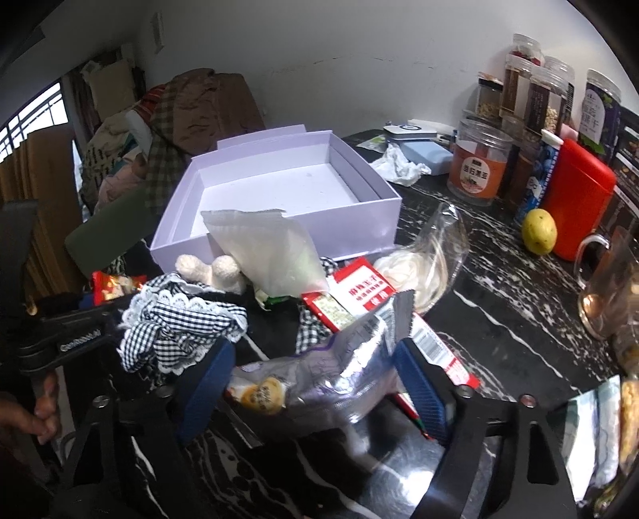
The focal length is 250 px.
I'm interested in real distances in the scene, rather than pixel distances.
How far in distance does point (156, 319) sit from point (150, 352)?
0.025m

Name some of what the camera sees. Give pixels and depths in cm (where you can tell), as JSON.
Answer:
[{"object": "red canister", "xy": [578, 199]}, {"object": "box", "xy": [359, 227], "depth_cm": 20.7}, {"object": "lemon", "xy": [538, 231]}, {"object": "glass mug", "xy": [607, 279]}, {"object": "white zip bag", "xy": [271, 248], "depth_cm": 14.3}, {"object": "clear bag", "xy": [431, 255]}]

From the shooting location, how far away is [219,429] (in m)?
0.132

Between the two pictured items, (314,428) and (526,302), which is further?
(526,302)

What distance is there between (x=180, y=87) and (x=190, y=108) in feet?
0.330

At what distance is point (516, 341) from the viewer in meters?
0.154

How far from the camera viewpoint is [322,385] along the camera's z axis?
0.094 meters

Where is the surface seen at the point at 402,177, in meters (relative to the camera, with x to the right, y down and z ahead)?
(0.124, -0.135, 0.317)

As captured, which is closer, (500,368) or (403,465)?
(403,465)

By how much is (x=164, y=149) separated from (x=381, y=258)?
2.406 feet

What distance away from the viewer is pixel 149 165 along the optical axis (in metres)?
0.569

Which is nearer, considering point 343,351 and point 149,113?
point 343,351

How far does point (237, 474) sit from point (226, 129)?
2.886 ft

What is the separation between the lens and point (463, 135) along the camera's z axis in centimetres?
24.5

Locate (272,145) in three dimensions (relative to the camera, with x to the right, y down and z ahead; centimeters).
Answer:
(-6.6, -19.2, 33.3)

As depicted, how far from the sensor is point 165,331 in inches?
5.54

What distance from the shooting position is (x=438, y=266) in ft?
0.590

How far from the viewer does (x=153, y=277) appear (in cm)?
23.2
